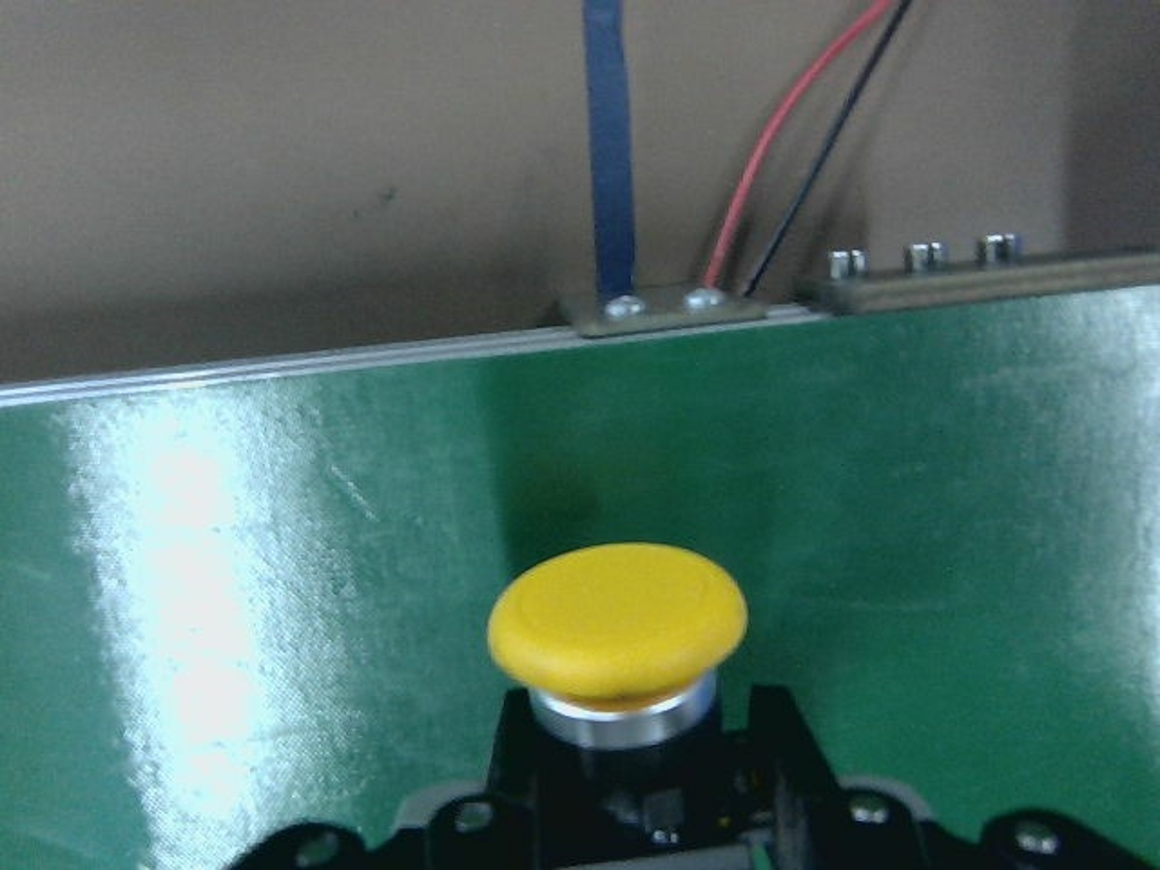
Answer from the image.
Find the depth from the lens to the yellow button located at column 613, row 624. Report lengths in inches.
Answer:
About 5.4 in
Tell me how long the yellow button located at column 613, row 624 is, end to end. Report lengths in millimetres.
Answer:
About 43 mm
